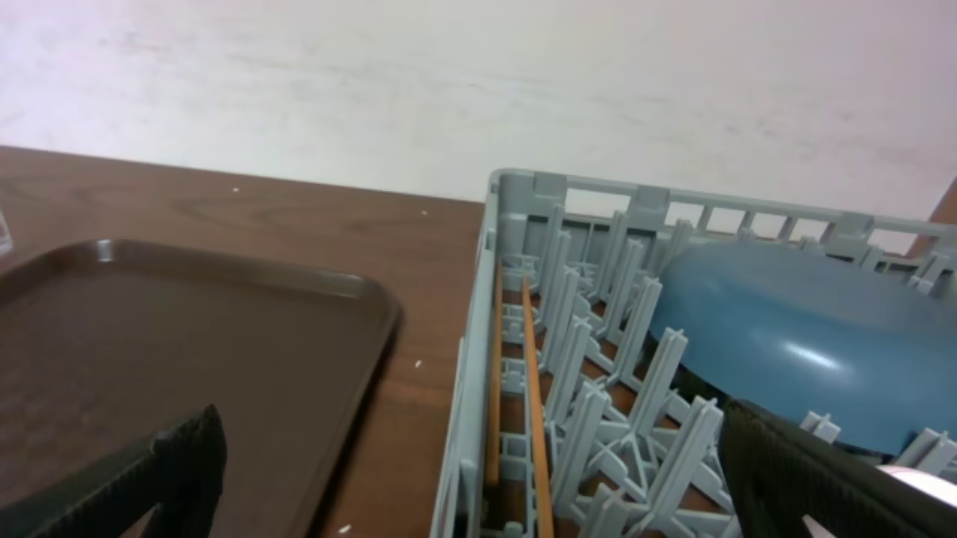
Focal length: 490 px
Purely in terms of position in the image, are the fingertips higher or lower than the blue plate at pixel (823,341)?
Lower
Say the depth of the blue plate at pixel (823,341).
9.8 in
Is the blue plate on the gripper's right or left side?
Right
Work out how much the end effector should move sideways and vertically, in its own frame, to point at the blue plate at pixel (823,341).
7.1 in right, 2.7 in down
